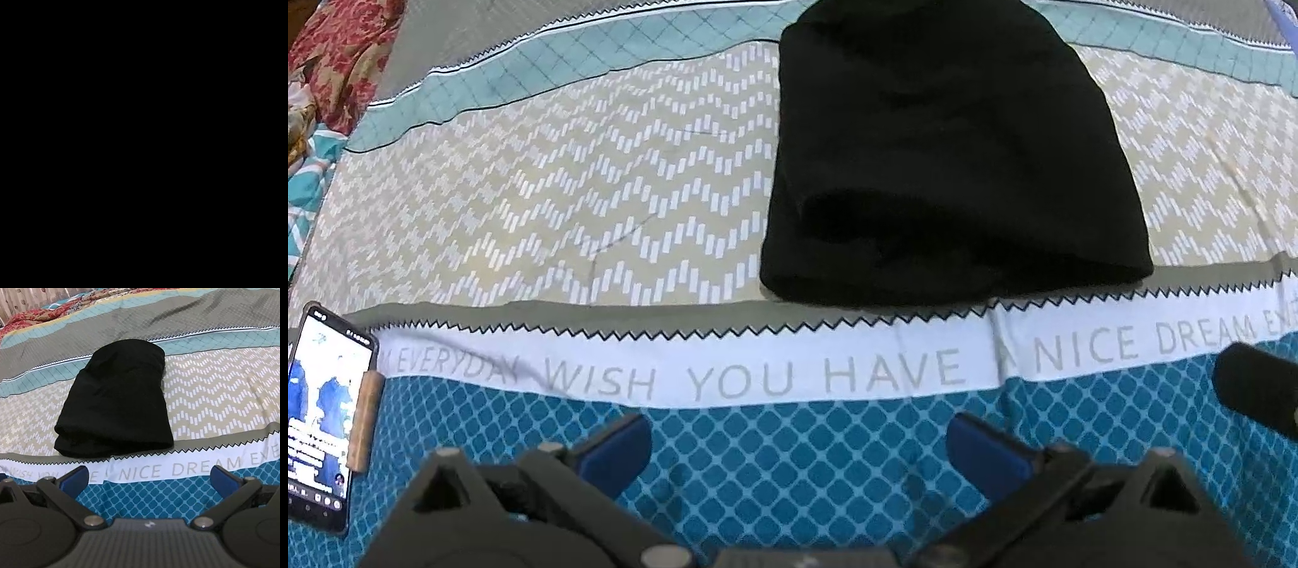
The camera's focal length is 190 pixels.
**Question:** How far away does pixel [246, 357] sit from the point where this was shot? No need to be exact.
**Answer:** about 35 cm

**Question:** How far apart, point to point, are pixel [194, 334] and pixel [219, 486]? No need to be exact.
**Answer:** about 45 cm

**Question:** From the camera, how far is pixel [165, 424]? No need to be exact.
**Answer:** about 25 cm

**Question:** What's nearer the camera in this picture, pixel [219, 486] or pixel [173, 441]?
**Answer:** pixel [219, 486]

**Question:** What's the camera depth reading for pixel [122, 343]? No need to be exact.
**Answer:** about 33 cm

